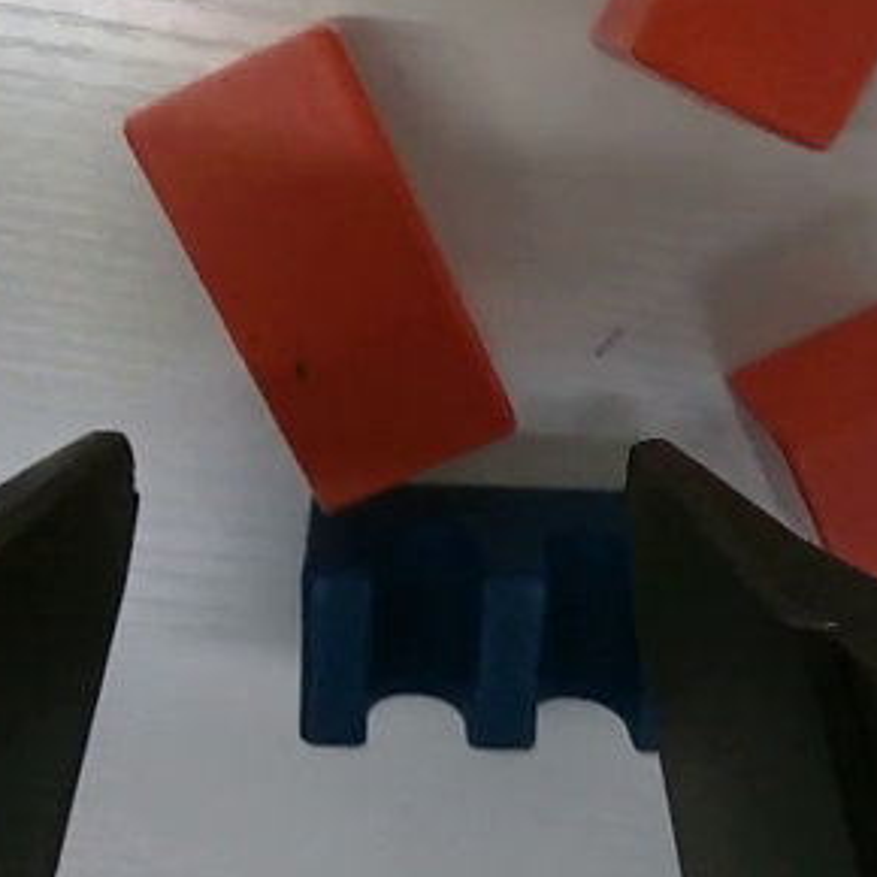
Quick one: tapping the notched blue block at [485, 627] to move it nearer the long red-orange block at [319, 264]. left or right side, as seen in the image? right
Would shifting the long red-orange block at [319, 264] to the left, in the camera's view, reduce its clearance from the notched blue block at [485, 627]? no
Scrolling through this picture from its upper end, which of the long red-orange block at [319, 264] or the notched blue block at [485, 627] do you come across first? the long red-orange block
